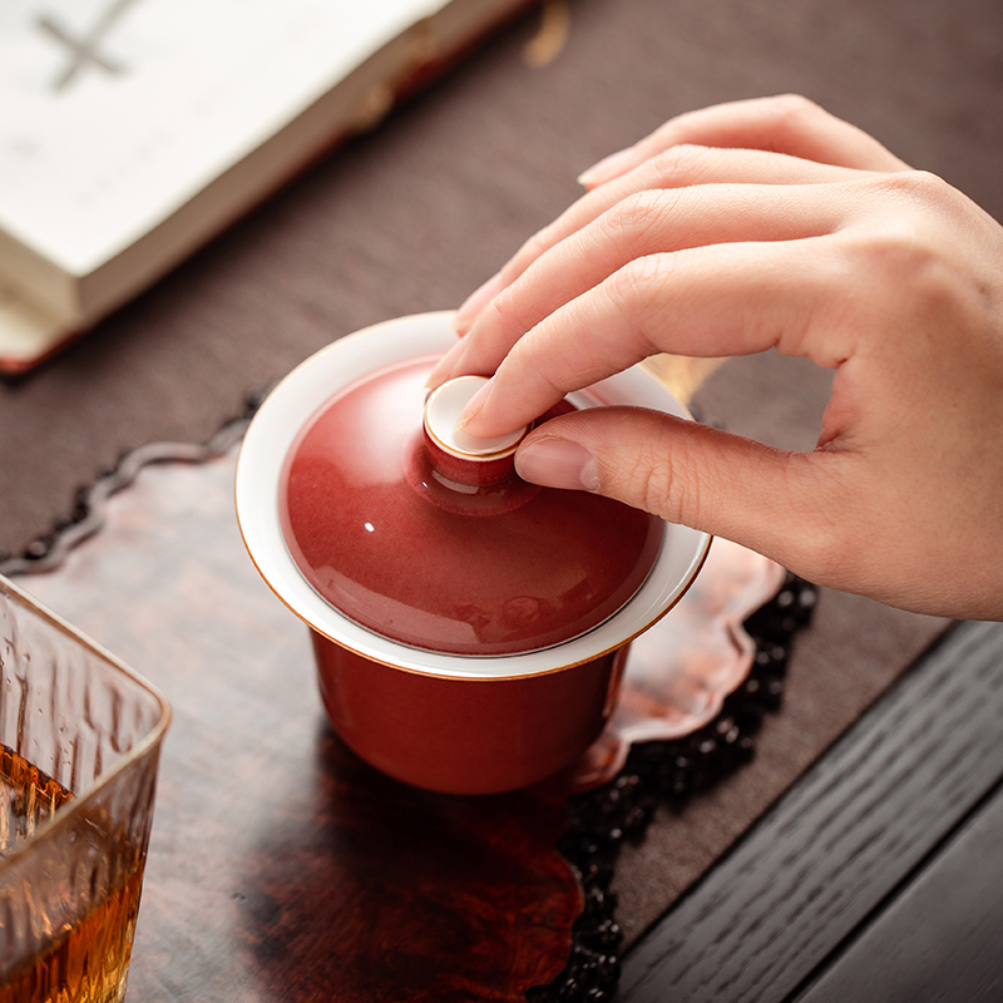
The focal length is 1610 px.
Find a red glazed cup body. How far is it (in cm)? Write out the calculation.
Location: (424, 683)
Edge pixels: (285, 379), (559, 770)
Size in pixels = √((559 − 285)² + (770 − 379)²) = 477 px
Real size ≈ 9.9 cm
Distance from the camera = focal length × real size ÷ size in pixels = 1610 × 9.9 ÷ 477 = 33.4 cm
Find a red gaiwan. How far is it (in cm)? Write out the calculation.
Location: (446, 566)
Edge pixels: (292, 374), (589, 742)
Size in pixels = √((589 − 292)² + (742 − 374)²) = 473 px
Real size ≈ 9.5 cm
Distance from the camera = focal length × real size ÷ size in pixels = 1610 × 9.5 ÷ 473 = 32.3 cm
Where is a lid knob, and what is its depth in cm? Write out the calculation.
Location: (462, 445)
Edge pixels: (434, 390), (494, 483)
Size in pixels = √((494 − 434)² + (483 − 390)²) = 111 px
Real size ≈ 2.2 cm
Distance from the camera = focal length × real size ÷ size in pixels = 1610 × 2.2 ÷ 111 = 31.9 cm
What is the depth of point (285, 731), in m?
0.368
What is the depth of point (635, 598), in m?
0.322
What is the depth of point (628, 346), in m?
0.309
